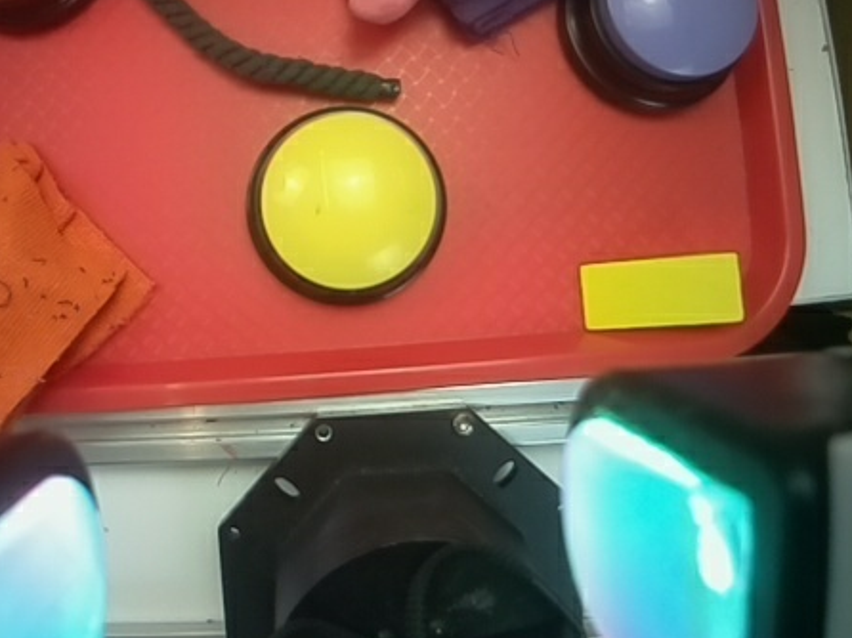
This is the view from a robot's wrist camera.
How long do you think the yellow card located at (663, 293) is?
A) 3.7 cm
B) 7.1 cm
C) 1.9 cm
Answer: B
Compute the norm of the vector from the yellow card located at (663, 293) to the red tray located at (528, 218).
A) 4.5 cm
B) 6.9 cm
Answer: B
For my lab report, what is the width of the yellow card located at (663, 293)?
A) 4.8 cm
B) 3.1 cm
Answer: B
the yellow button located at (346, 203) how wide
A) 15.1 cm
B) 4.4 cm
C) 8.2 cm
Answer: C
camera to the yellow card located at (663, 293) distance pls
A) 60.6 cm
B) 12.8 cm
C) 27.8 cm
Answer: C
